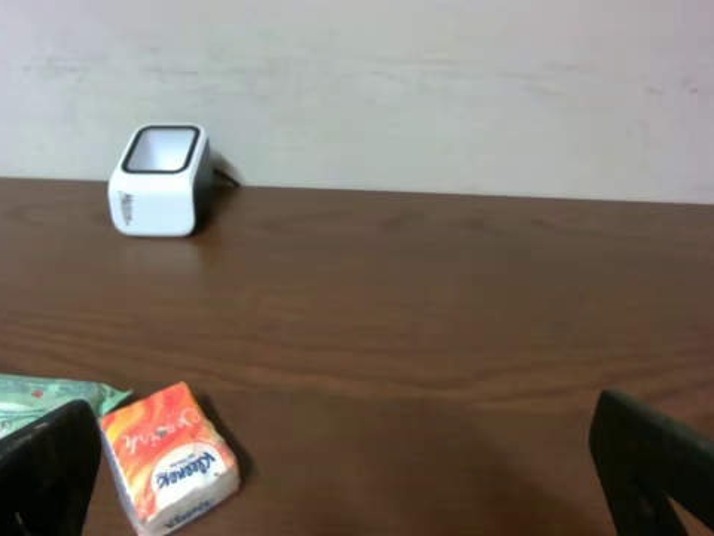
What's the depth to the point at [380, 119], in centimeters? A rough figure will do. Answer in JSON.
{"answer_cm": 57}

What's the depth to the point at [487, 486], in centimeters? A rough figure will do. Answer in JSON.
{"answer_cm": 26}

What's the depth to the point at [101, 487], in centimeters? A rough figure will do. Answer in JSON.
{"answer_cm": 25}

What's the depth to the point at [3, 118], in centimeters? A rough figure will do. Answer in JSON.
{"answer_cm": 60}

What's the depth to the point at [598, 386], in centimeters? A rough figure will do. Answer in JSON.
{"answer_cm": 33}

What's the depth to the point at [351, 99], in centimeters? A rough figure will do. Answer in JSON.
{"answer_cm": 56}

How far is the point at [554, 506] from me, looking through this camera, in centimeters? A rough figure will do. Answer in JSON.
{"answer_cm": 25}

